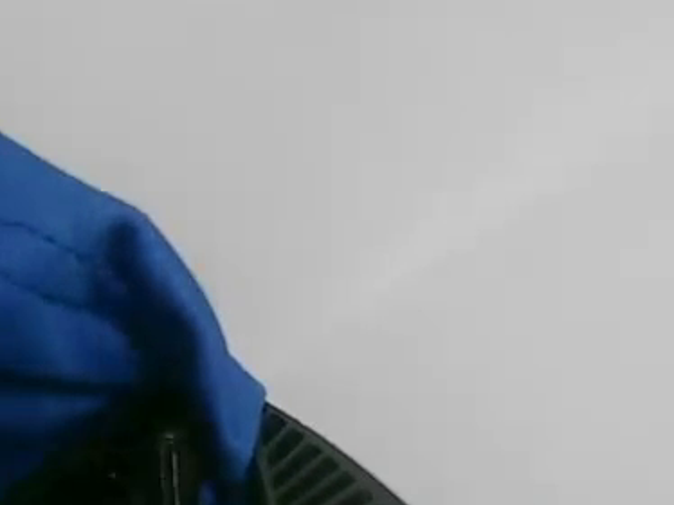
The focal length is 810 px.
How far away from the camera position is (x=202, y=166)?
0.612 metres

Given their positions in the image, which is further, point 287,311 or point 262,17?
point 287,311

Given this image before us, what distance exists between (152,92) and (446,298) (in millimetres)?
284

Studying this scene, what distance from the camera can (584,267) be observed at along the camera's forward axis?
2.092 feet

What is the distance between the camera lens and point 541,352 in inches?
25.59

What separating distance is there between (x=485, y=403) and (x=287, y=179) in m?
0.237

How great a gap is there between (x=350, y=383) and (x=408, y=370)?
5.3cm

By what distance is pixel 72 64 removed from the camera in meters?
0.560

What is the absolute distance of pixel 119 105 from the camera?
1.909ft

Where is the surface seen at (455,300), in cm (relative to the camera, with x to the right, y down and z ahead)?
(9.5, 3.9, 66.8)

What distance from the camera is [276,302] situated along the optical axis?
2.162ft

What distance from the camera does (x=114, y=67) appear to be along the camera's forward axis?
0.570 meters

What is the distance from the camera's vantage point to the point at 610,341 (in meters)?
0.638

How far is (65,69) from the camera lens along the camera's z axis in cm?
56.0

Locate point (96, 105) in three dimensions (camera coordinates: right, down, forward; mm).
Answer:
(-174, -107, 577)

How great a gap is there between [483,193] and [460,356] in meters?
0.131

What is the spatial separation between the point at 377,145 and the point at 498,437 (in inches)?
9.82

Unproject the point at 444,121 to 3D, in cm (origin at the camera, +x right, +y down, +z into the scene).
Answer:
(8.1, -9.9, 62.7)

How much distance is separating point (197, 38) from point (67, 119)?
0.364ft

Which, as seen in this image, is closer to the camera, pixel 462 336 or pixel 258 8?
pixel 258 8
